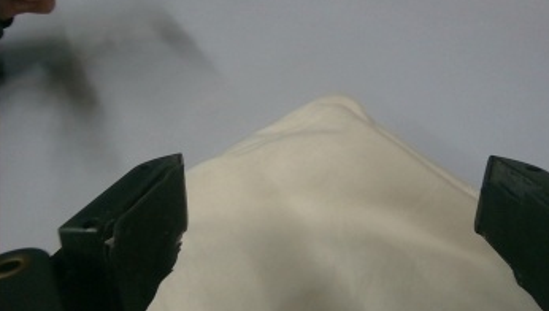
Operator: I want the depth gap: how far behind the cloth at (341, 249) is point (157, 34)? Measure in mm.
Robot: 184
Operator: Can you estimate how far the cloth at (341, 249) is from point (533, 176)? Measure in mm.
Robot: 85
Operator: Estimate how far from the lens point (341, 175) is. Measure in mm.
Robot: 155
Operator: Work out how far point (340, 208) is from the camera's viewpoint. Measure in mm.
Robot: 151
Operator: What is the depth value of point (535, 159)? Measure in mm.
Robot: 157
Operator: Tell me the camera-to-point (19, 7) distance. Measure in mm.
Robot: 283
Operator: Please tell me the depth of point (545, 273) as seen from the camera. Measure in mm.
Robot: 65
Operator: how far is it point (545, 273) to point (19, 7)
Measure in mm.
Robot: 364
